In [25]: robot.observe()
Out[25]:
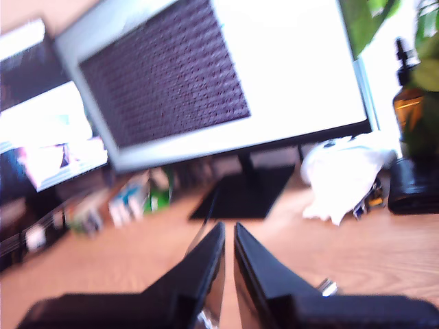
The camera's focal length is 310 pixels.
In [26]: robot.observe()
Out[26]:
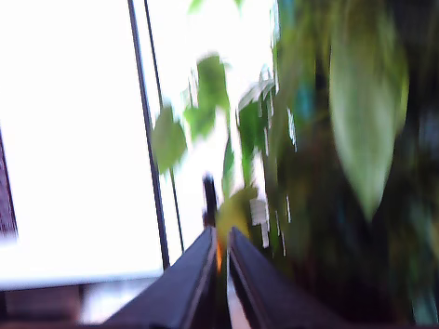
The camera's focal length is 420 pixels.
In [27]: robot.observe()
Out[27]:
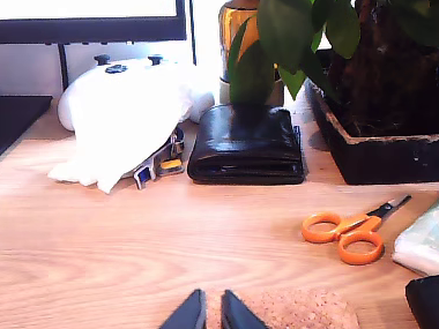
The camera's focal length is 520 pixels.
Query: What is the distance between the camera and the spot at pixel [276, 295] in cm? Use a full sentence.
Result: From the viewpoint of this photo, the spot at pixel [276, 295] is 30.7 centimetres away.
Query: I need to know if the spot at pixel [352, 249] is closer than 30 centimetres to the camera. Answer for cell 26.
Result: No
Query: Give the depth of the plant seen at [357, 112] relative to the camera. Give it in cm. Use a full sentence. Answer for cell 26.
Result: Measured from the camera, the plant seen at [357, 112] is 20.3 centimetres away.
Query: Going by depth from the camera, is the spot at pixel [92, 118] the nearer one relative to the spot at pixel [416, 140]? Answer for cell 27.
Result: No
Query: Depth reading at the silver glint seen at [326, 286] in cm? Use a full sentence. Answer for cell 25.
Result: The distance from the camera to the silver glint seen at [326, 286] comes out to 33.8 centimetres.
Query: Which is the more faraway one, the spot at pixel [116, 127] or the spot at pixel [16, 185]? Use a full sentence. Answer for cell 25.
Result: From the camera's viewpoint, the farther of the spot at pixel [116, 127] and the spot at pixel [16, 185] is the spot at pixel [16, 185].
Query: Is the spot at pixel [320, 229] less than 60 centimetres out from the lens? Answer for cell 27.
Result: Yes
